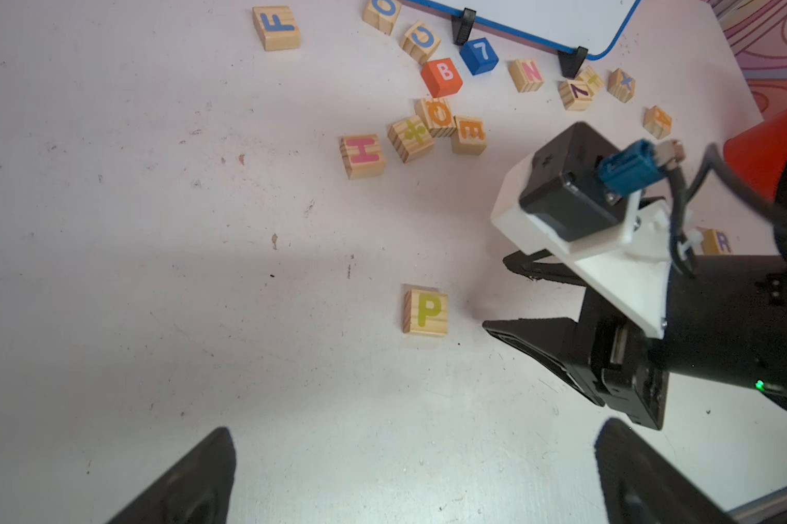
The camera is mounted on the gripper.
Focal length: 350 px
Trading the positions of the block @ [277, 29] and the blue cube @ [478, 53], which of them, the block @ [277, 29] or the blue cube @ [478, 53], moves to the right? the block
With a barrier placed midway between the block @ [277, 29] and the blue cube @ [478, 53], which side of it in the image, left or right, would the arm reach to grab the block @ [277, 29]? left
